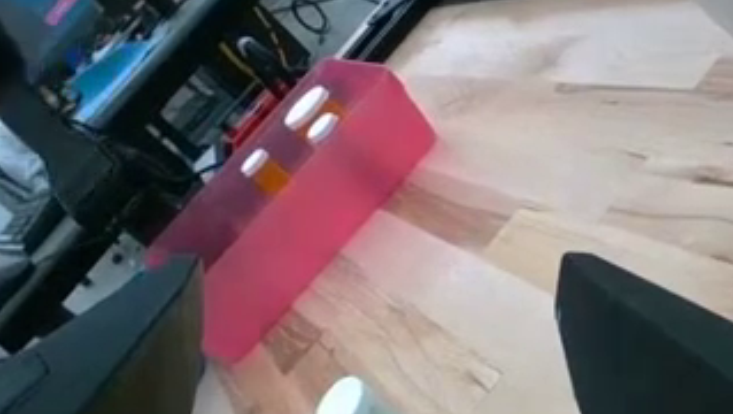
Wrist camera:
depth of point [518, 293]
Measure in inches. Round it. I'd estimate 16 inches.
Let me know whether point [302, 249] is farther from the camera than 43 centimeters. yes
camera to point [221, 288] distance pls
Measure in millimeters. 541 millimeters from the camera.
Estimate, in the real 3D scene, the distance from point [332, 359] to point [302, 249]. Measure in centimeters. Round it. Just about 10 centimeters.
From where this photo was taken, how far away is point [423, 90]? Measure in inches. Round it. The depth is 26 inches.
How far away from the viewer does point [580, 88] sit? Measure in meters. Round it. About 0.49 meters from the camera.
